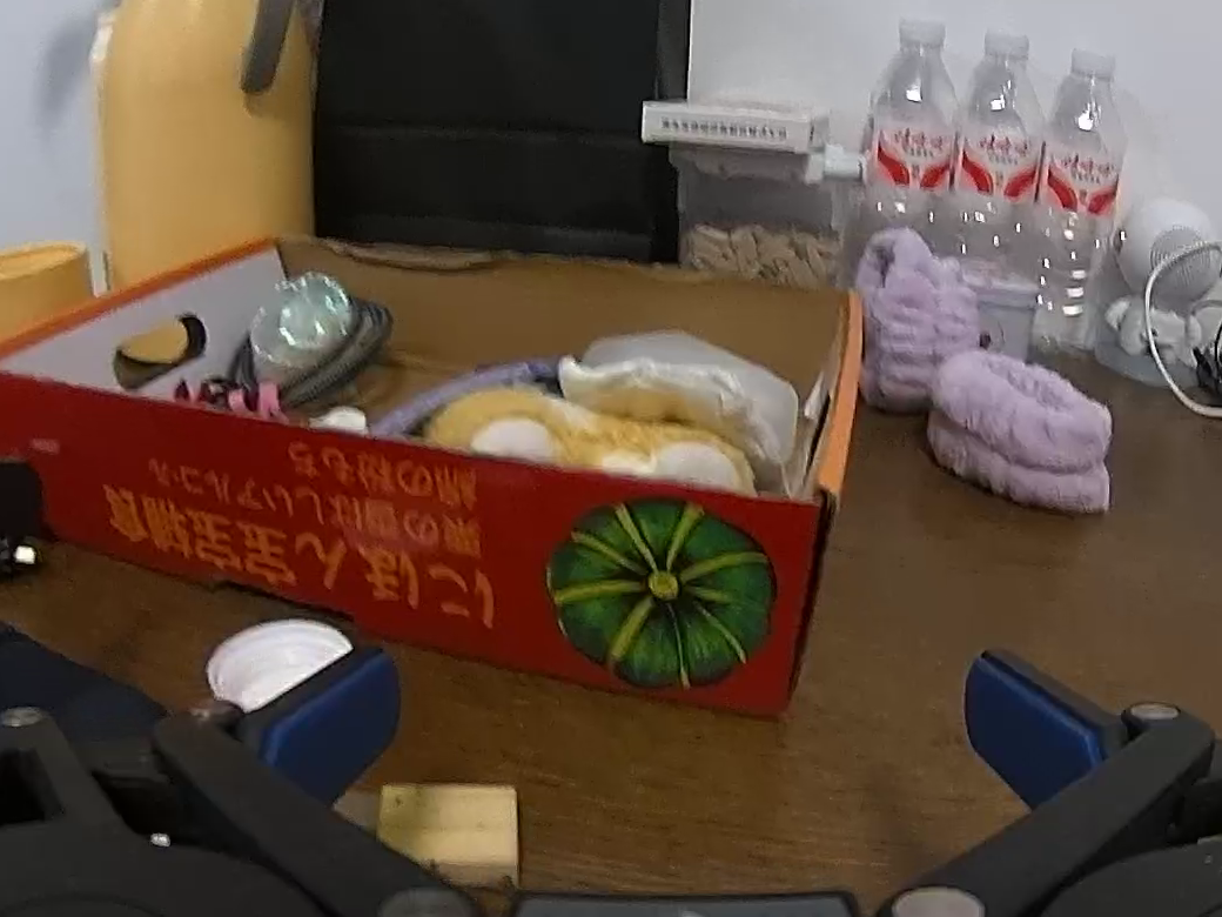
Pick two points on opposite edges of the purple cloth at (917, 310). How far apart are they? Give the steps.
Physical size ≈ 9.4 cm
Edges: (913, 231), (923, 409)
Size in the image = √((923 - 913)² + (409 - 231)²) = 178 px
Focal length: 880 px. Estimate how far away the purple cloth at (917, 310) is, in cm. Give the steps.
Distance = focal length · physical size / size in the image = 880 · 9.4 / 178 = 46.5 cm
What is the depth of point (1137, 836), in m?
0.069
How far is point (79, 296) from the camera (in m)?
0.407
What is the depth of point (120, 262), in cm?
43.5
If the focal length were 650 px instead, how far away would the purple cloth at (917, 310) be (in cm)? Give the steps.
Distance = focal length · physical size / size in the image = 650 · 9.4 / 178 = 34.3 cm
